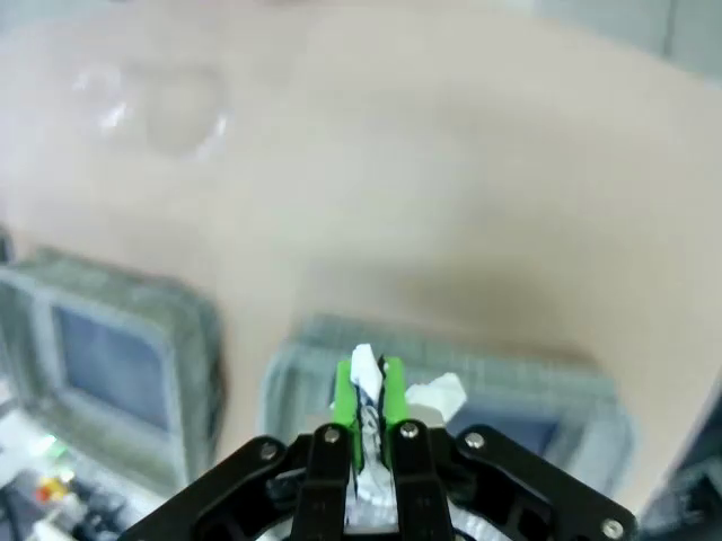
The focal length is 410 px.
> I wonder if point x=120, y=364 is further away from the camera than point x=676, y=329. (yes/no)
Yes
> Depth estimate for point x=563, y=398, please. (in centimetres)
24.7 cm
> Could you work out the distance between point x=241, y=431 and point x=676, y=329 in centimetres?
42.3 cm
> Depth reading at point x=72, y=490 in centimetres?
74.4 cm
> I'm trying to figure out if point x=241, y=431 or point x=325, y=197 is closer to the camera. Which?
Point x=325, y=197
